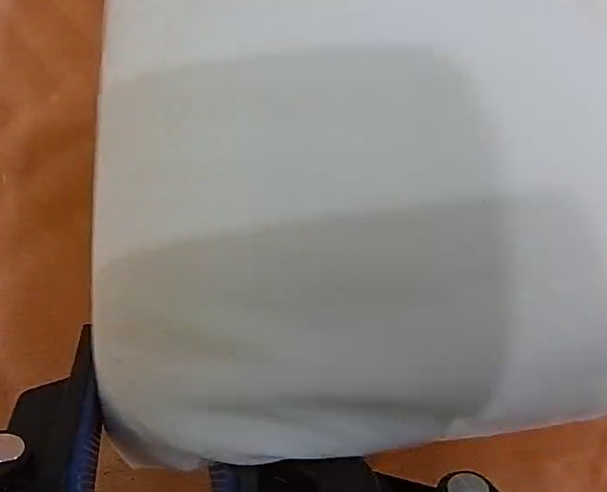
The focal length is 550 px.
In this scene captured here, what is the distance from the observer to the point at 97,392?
0.095m

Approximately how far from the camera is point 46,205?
143mm

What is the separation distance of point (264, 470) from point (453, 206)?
0.051 metres

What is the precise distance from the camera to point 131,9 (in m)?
0.096

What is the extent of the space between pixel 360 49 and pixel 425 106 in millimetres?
15

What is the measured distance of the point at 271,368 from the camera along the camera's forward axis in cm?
8.4

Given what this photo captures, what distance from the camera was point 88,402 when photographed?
0.090 meters

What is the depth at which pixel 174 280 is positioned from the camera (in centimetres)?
8.6

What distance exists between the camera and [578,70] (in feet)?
0.308

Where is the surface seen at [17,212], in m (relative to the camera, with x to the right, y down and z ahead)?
(-0.079, -0.009, 0.138)

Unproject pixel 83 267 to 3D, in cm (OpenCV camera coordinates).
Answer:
(-6.0, 0.6, 14.4)

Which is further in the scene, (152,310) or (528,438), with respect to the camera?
(528,438)

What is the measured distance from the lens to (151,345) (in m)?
0.088

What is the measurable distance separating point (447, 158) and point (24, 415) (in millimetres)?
83

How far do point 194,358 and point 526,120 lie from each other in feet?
0.229
